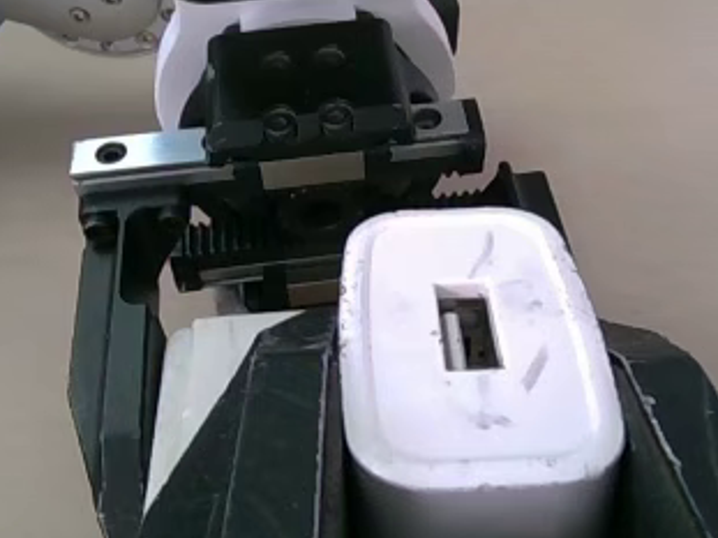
**If I'm looking through this camera, how far away is the surface at [255, 31]?**
~0.174 meters

**I need the actual distance from the surface at [105, 208] to the surface at [98, 361], not the on-screen one.**
~0.030 meters

**If I'm looking through this camera, how far away is the surface at [375, 130]?**
~0.161 meters

**The surface at [268, 409] is it farther from camera than the surface at [377, 21]?**
no

**Along the viewing direction, how far away is the surface at [245, 398]?**
~0.075 meters

**Estimate depth: the surface at [98, 361].**
~0.157 meters

**Distance of the surface at [105, 208] from the lens?**
~0.170 meters

